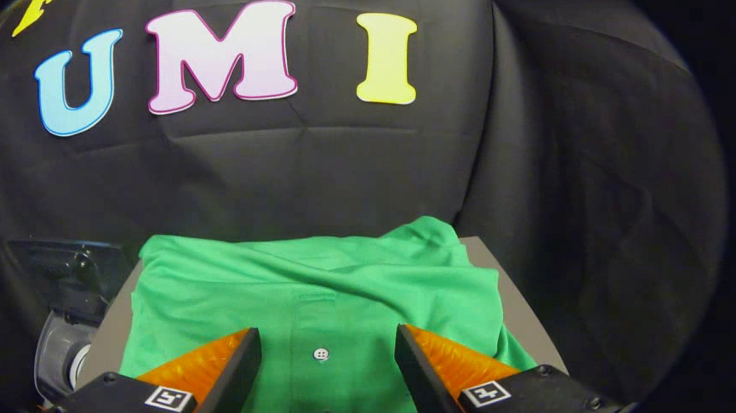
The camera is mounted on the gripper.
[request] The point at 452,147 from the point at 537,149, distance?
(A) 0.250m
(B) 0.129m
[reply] (A)
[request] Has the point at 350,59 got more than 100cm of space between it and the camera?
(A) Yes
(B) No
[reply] (B)
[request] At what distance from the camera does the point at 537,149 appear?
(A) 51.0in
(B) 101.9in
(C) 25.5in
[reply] (C)
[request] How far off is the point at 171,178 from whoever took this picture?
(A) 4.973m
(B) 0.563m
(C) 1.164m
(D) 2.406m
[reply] (B)
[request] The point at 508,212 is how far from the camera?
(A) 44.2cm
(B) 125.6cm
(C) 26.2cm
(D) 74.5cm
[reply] (D)
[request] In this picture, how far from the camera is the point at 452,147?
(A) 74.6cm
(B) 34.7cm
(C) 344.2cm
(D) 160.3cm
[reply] (A)
